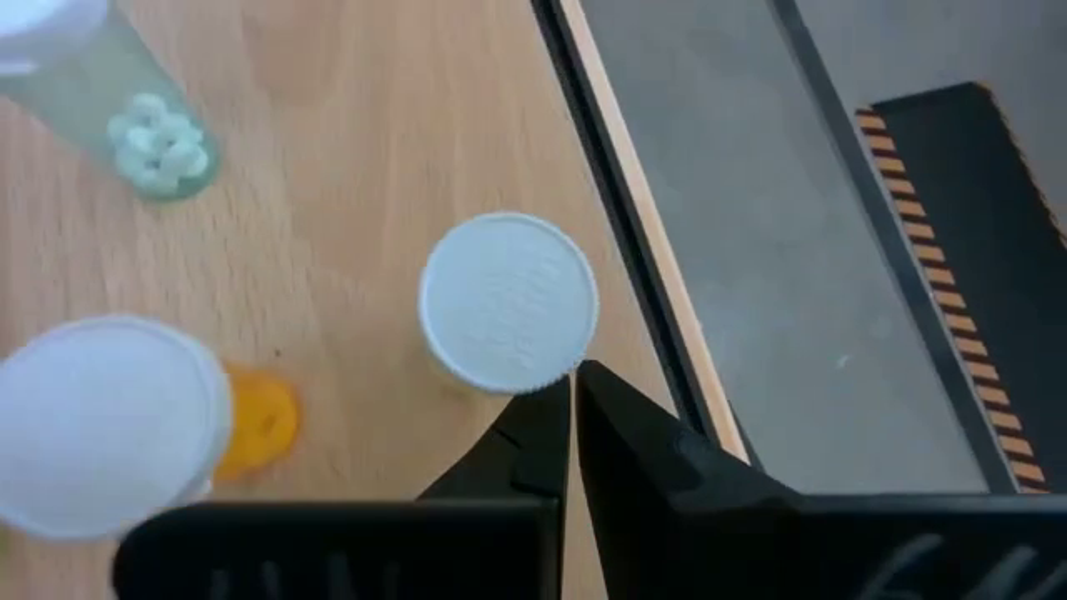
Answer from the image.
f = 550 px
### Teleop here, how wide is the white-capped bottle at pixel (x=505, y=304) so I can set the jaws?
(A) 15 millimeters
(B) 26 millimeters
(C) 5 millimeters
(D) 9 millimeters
B

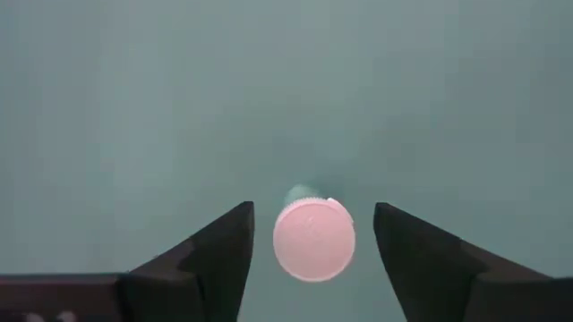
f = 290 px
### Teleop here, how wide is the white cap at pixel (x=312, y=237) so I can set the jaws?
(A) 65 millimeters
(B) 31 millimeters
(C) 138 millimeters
B

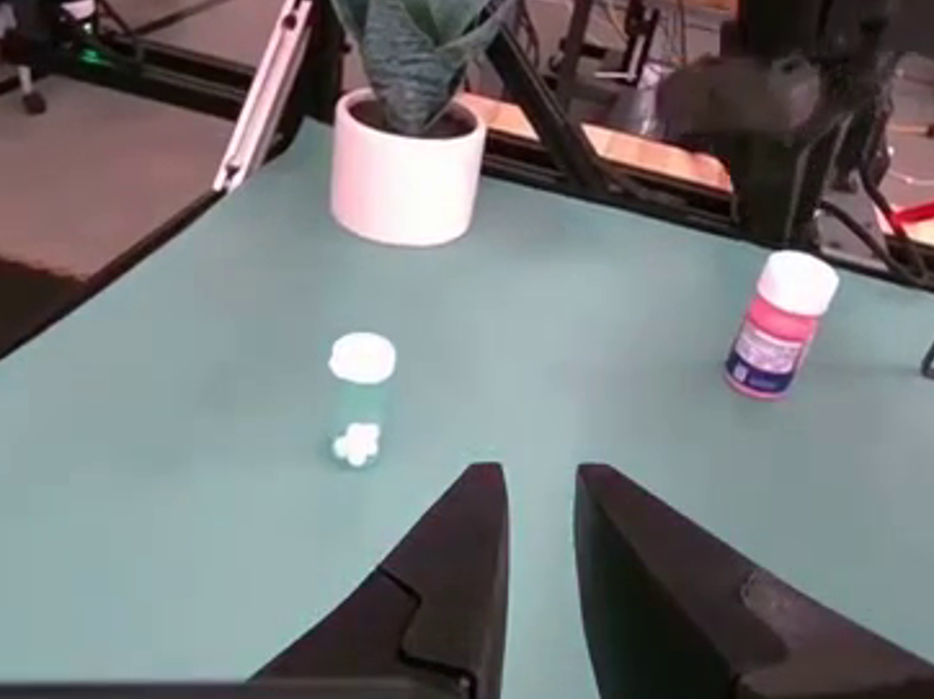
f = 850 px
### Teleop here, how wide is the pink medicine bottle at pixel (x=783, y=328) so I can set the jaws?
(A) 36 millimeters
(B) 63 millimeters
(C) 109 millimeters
A

